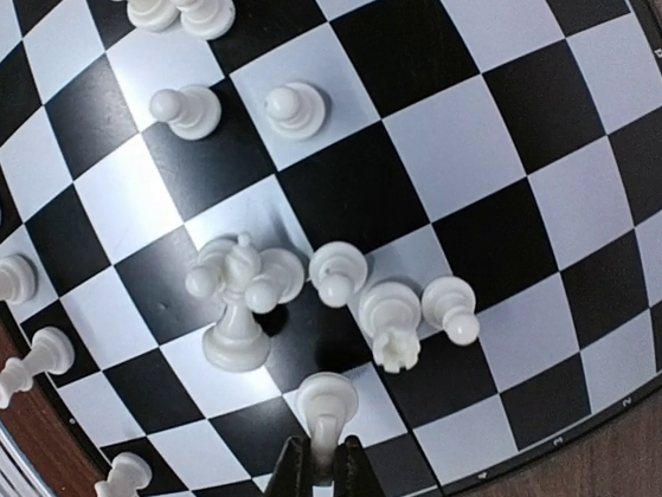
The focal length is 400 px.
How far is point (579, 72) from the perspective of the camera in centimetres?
9.6

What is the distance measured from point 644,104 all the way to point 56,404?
25.1 cm

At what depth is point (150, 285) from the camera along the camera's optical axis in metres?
0.120

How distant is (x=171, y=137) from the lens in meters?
0.109

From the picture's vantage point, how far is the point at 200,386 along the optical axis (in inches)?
5.01

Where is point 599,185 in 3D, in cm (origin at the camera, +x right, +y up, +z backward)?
(8.2, 1.9, -10.3)

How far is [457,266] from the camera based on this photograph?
4.40 inches

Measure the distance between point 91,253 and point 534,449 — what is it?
0.571 feet

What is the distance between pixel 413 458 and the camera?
0.129m

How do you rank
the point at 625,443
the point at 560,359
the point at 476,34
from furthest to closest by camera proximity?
the point at 625,443
the point at 560,359
the point at 476,34

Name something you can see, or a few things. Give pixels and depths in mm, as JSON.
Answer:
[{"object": "white pawn", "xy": [323, 406], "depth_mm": 99}, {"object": "board", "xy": [489, 98], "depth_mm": 100}]

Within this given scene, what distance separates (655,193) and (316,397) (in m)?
0.124

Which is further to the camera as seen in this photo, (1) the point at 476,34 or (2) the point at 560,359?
(2) the point at 560,359

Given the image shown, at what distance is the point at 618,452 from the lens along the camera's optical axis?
0.143 m

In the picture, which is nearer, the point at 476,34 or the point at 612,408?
the point at 476,34

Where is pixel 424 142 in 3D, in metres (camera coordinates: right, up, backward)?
(0.025, 0.029, -0.105)

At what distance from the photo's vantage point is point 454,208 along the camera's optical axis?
0.354 feet

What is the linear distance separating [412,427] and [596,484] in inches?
4.87
